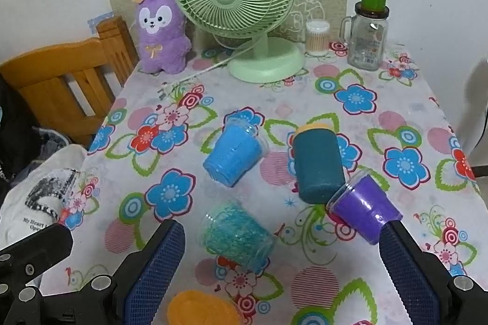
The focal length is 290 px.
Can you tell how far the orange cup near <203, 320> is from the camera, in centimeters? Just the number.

22.6

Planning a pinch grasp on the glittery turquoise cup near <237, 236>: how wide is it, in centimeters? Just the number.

7.9

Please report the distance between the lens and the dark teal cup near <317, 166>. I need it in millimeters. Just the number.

371

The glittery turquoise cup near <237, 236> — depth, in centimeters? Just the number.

30.5

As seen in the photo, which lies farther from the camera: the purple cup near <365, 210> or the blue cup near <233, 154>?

blue cup

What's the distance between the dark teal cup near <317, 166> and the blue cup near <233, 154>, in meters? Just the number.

0.115

